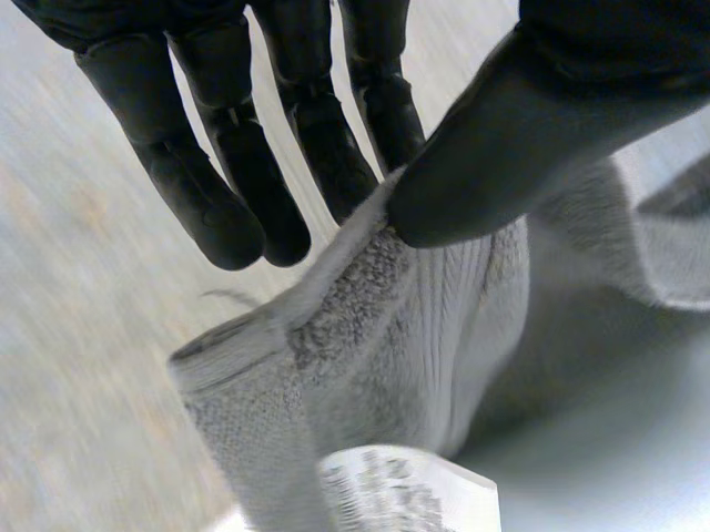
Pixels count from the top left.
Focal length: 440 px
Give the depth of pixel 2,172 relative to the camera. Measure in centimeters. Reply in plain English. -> About 44.6 centimeters from the camera.
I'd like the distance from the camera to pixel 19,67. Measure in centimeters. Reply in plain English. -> 45.0 centimeters or so.
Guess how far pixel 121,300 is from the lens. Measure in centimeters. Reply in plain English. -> That's 49.3 centimeters.
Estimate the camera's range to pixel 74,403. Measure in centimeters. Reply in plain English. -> Pixel 74,403 sits about 47.7 centimeters away.
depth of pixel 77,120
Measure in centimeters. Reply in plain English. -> The depth is 47.3 centimeters.
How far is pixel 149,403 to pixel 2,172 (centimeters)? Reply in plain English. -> approx 29.3 centimeters
